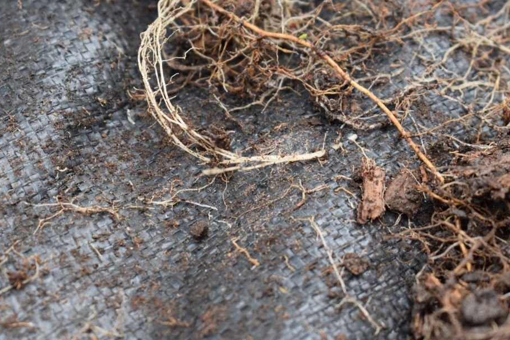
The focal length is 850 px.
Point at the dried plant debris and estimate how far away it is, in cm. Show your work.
Location: (371, 192)
Opposite edges: (369, 220), (373, 160)
Apparent size = sqrt((373 - 369)^2 + (220 - 160)^2) = 60 px
Actual size: about 1.7 cm
Depth = focal length * actual size / apparent size = 850 * 1.7 / 60 = 24.1 cm
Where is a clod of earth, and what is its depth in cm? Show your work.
Location: (403, 193)
Opposite edges: (402, 169), (405, 214)
Apparent size = sqrt((405 - 402)^2 + (214 - 169)^2) = 45 px
Actual size: about 1.3 cm
Depth = focal length * actual size / apparent size = 850 * 1.3 / 45 = 24.6 cm
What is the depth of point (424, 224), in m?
0.244
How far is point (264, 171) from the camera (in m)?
0.256
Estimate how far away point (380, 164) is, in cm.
25.5
